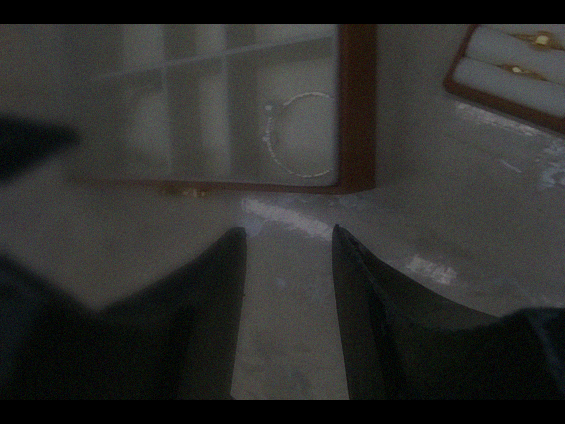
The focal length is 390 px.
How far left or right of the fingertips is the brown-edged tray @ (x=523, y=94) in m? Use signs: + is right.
0.117
